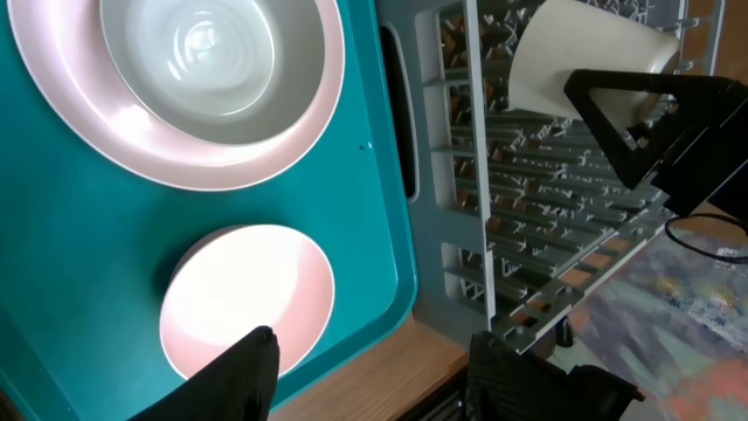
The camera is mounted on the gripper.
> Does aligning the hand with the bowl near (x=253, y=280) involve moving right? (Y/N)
N
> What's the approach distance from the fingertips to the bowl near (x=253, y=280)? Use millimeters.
174
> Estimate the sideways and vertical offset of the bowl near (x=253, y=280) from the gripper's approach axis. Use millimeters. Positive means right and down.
-96, 108
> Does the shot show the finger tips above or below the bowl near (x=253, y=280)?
below
